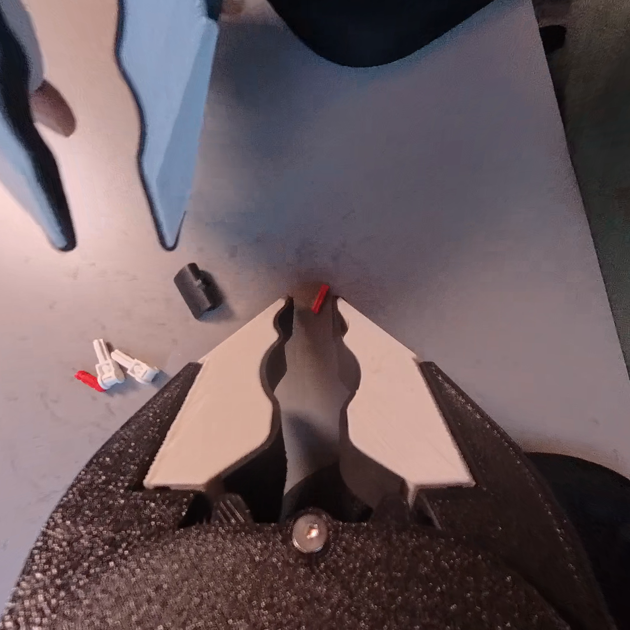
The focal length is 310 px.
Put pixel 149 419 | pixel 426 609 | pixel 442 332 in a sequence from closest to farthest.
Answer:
pixel 426 609 < pixel 149 419 < pixel 442 332

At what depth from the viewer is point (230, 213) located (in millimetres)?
168

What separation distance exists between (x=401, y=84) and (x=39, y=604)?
0.236 m

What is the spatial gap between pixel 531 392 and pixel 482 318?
0.044 m

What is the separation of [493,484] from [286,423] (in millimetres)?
104

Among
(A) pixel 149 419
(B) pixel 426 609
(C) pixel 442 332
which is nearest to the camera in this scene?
(B) pixel 426 609

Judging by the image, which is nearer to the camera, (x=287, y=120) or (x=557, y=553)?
(x=557, y=553)

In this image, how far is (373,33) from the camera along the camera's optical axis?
0.170 meters

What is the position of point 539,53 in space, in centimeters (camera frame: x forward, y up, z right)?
(18.7, 14.7, 12.8)

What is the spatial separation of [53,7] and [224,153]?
0.125 metres

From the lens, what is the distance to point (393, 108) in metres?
0.180

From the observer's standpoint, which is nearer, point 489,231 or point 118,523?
point 118,523

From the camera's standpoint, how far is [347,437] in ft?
0.240

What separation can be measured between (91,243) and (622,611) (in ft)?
0.959

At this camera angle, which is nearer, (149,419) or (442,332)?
(149,419)

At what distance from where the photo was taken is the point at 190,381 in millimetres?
88

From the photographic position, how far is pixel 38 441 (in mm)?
146

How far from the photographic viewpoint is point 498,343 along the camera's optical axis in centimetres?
15.9

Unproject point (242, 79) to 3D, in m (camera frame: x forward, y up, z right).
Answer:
(0.180, 0.126, -0.039)

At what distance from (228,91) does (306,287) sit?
0.116 m

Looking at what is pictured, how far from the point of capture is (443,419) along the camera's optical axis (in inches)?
2.97

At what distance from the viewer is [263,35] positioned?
0.606 ft

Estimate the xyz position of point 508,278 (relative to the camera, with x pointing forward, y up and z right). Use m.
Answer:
(0.165, 0.018, 0.102)
